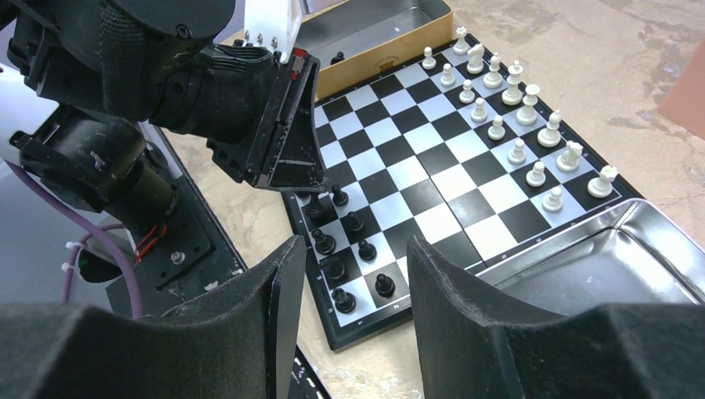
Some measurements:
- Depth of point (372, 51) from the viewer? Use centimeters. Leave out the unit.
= 41.8
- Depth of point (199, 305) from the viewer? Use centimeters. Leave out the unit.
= 7.7
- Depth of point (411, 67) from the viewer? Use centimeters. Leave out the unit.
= 43.2
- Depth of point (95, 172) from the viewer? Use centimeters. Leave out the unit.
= 30.3
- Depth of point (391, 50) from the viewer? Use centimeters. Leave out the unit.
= 42.3
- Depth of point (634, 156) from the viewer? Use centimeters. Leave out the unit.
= 32.9
